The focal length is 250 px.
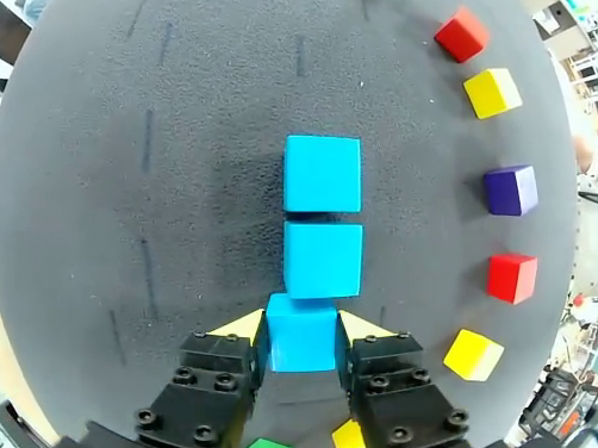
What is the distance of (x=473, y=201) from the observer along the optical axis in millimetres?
140

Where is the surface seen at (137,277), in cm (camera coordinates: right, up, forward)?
(-8.9, -3.0, 11.6)

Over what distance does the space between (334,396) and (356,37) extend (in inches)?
9.12

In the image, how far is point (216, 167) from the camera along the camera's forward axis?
0.119m

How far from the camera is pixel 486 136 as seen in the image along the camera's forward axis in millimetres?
140

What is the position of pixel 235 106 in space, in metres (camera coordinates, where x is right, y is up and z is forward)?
(-0.033, 0.061, 0.118)

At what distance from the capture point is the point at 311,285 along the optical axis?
98mm

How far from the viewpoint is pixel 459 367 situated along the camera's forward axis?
128mm

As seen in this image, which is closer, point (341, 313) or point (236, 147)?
point (341, 313)

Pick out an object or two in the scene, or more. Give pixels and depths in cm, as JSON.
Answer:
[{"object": "blue cube", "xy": [303, 338], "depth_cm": 9.9}]

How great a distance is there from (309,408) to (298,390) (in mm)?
20

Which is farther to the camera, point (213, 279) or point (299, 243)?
point (213, 279)

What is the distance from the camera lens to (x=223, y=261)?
0.401 feet

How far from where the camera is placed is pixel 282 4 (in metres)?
0.116

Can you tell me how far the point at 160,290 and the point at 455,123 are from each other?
209 millimetres

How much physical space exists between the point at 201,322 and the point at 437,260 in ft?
0.470

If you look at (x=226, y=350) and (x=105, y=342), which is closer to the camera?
(x=226, y=350)

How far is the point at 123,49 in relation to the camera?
4.09 inches
